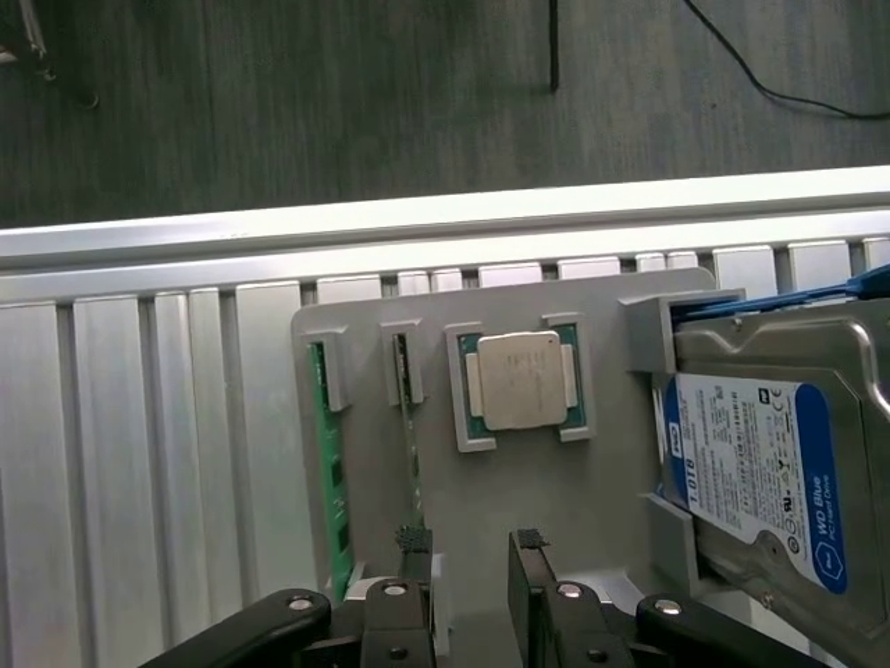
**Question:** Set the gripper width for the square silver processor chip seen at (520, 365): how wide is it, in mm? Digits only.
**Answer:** 38

